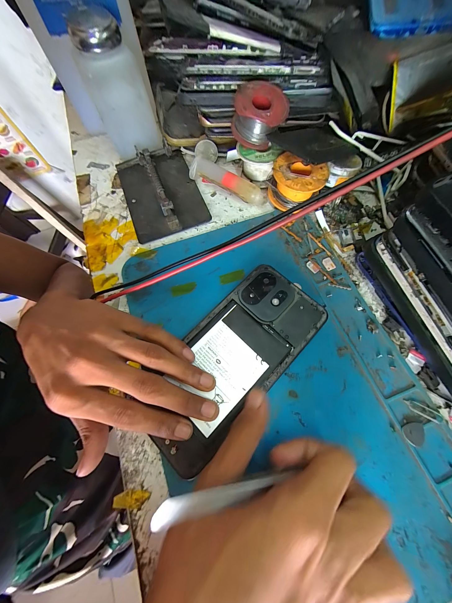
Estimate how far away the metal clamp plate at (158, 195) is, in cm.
23.4
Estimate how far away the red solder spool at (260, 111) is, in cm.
21.3
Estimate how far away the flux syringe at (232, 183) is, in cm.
23.1
